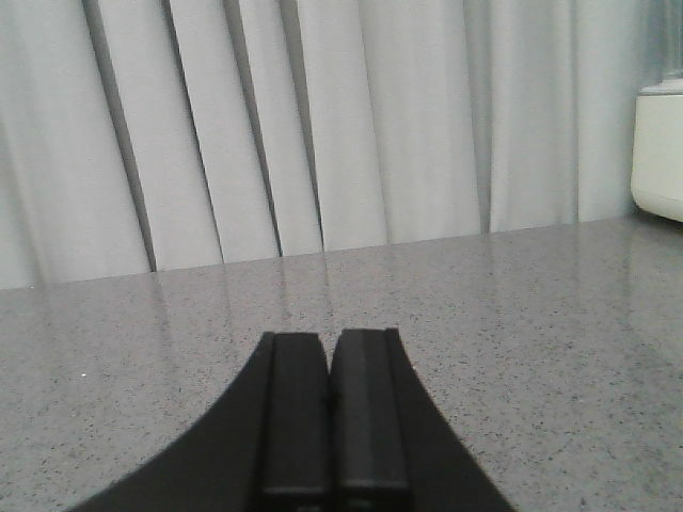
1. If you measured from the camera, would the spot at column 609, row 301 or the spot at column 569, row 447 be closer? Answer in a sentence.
From the camera's viewpoint, the closer of the spot at column 609, row 301 and the spot at column 569, row 447 is the spot at column 569, row 447.
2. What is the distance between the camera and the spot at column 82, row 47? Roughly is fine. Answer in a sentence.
The z-distance from the camera to the spot at column 82, row 47 is 68 cm.
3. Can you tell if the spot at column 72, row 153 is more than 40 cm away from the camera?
yes
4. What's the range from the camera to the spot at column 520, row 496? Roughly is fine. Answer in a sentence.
From the viewpoint of this photo, the spot at column 520, row 496 is 28 cm away.
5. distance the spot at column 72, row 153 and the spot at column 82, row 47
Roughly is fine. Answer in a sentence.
The spot at column 72, row 153 and the spot at column 82, row 47 are 14 cm apart.
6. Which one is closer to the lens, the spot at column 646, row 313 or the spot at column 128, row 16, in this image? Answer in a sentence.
From the camera's viewpoint, the closer of the spot at column 646, row 313 and the spot at column 128, row 16 is the spot at column 646, row 313.
